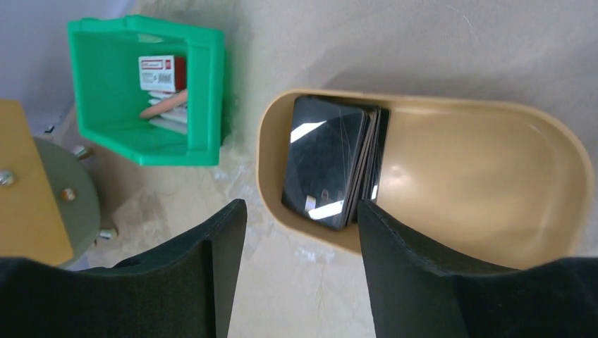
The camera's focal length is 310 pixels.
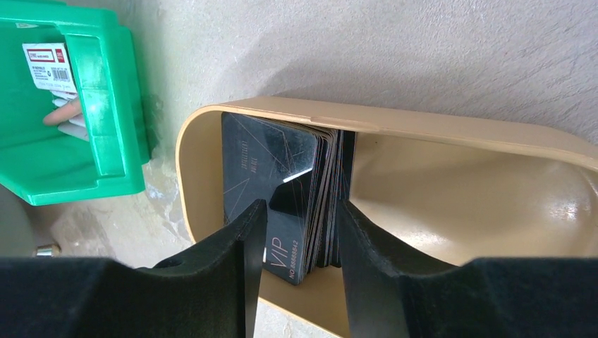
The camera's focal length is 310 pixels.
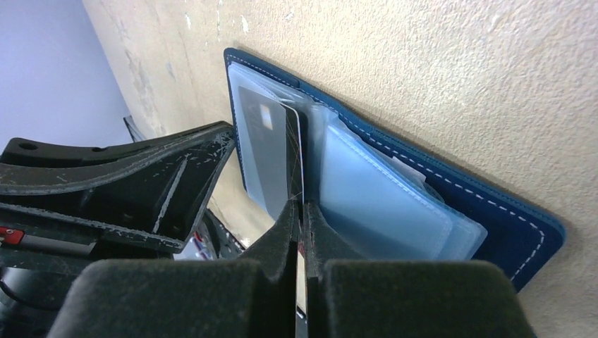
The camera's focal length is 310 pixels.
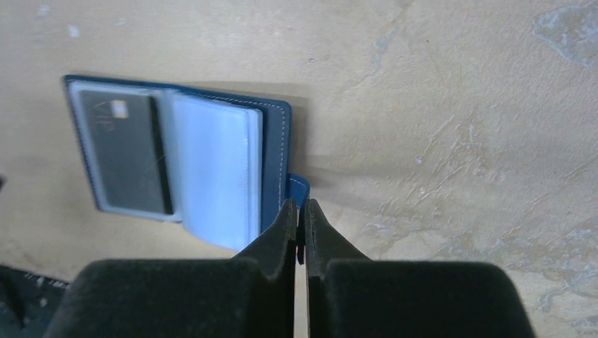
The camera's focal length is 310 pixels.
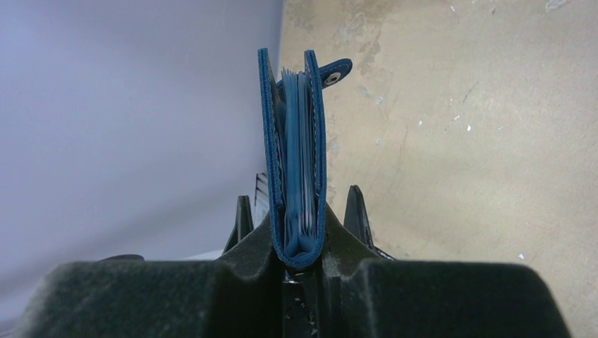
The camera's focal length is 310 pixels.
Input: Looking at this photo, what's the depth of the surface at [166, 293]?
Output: Approx. 1.3 in.
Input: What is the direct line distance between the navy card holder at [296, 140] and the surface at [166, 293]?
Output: Approx. 2.6 in.
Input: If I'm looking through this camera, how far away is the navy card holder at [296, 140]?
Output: Approx. 3.7 in.
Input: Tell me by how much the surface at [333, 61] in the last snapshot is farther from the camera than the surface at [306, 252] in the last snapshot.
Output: Approx. 19.4 in.
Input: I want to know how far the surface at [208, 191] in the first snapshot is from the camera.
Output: Approx. 13.8 in.
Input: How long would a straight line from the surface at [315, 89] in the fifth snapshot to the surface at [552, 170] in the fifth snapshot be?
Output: Approx. 13.7 in.
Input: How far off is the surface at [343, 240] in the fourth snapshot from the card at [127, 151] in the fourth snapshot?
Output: Approx. 6.8 in.
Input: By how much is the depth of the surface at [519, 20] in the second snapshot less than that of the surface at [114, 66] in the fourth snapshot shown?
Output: 3.4 in.
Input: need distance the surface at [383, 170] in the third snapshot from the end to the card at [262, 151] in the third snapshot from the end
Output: Approx. 3.1 in.
